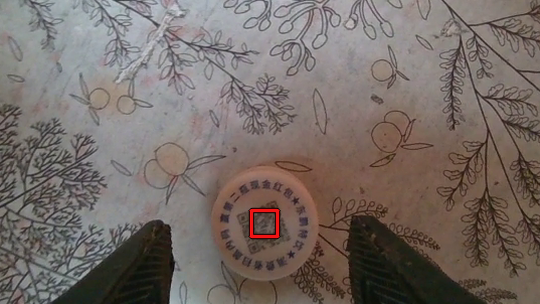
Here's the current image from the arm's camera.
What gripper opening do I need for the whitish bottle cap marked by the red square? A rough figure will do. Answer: 28 mm
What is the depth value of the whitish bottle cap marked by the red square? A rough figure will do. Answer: 105 mm
